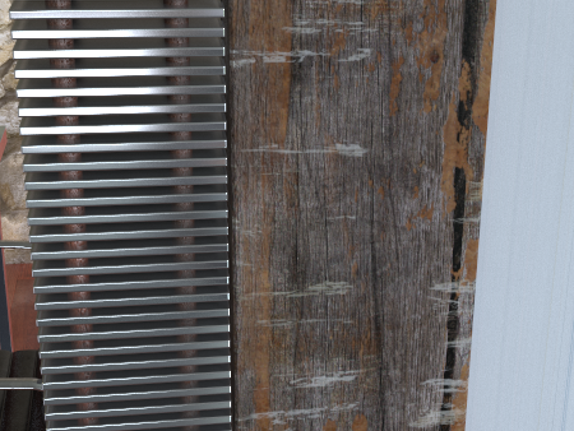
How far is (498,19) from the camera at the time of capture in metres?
0.65

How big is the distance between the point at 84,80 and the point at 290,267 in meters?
0.16

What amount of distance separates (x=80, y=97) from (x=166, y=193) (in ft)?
0.23

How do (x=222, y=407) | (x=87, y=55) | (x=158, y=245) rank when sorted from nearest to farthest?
1. (x=87, y=55)
2. (x=158, y=245)
3. (x=222, y=407)

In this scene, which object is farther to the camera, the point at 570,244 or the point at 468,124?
the point at 570,244

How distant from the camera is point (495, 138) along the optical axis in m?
0.67

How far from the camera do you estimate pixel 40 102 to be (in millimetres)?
626

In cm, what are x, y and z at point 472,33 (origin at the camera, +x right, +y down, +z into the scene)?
(11, -10, 64)

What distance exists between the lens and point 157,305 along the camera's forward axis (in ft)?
2.23

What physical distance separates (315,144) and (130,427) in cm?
21

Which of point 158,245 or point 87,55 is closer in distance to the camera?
point 87,55

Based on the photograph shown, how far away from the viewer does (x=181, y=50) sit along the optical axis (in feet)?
2.01

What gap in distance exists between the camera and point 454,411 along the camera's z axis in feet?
2.41

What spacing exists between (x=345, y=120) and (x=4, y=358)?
1854 millimetres

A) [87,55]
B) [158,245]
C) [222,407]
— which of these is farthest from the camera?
[222,407]

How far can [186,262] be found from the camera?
66 centimetres

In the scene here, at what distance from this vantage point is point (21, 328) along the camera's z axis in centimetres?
342

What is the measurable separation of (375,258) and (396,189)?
0.05m

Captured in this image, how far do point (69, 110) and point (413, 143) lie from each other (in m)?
0.20

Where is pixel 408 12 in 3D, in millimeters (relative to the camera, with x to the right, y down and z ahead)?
(69, -114, 631)

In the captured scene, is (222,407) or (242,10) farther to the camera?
(222,407)

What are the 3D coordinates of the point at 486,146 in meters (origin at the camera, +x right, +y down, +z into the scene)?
(0.12, -0.04, 0.68)

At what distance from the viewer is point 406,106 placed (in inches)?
25.7
